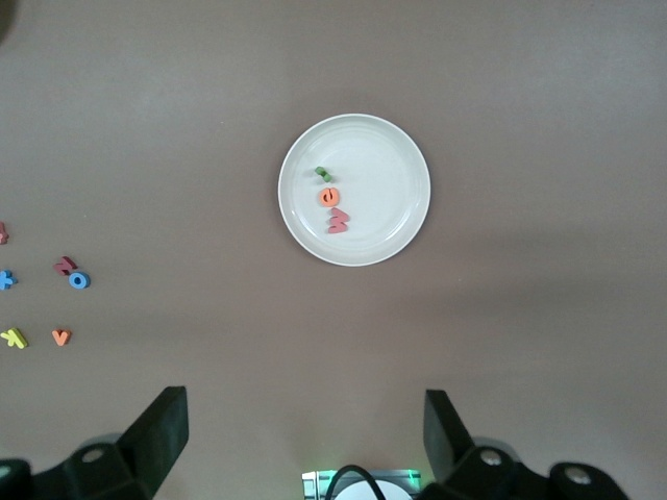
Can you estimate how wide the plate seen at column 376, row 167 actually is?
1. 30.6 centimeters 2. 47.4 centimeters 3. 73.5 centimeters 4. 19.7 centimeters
4. 19.7 centimeters
